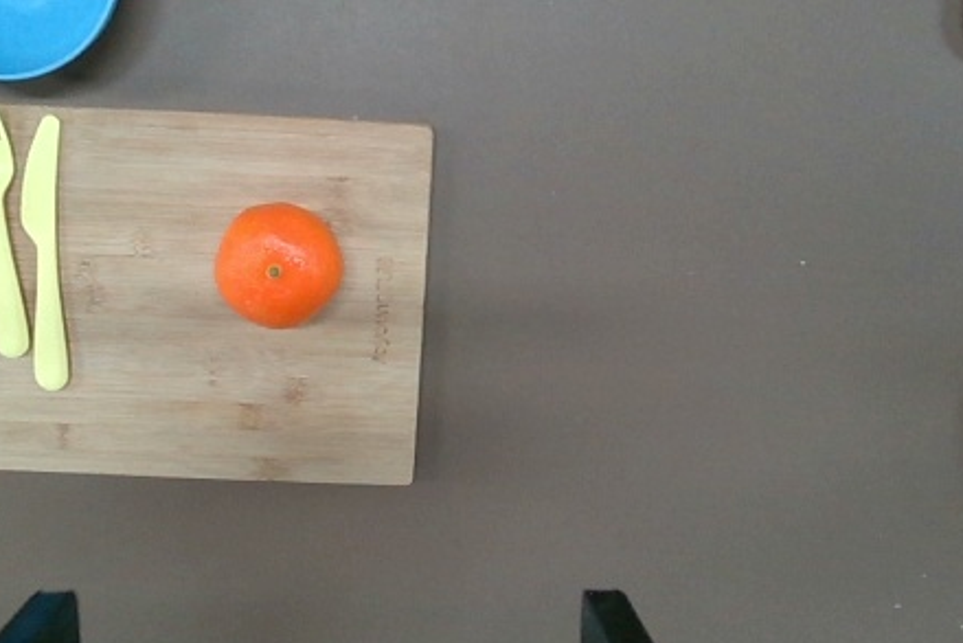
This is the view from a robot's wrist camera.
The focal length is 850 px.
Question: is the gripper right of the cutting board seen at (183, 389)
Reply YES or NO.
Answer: YES

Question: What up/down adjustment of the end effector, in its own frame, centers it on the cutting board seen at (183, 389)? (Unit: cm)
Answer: down: 3.8

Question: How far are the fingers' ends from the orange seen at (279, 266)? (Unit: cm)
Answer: 33.1

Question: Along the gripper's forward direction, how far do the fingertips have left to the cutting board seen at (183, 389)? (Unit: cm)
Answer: 38.8

